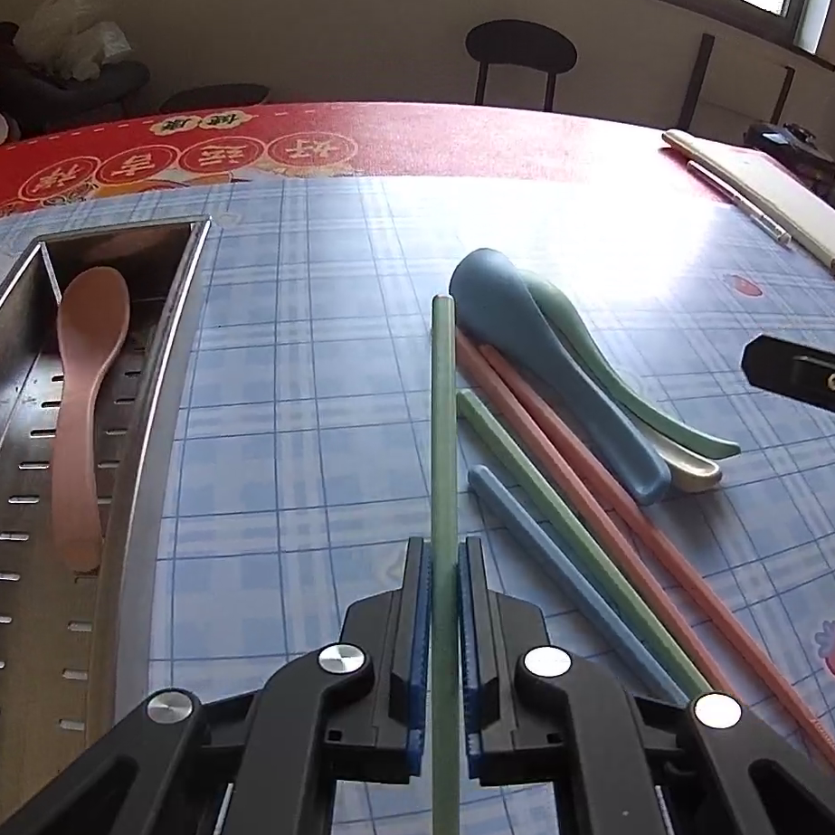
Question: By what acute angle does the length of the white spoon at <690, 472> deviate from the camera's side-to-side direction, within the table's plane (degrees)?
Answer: Around 72 deg

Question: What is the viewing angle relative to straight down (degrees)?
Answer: Around 43 deg

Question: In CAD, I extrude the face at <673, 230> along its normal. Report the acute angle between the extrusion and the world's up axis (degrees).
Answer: Around 0 deg

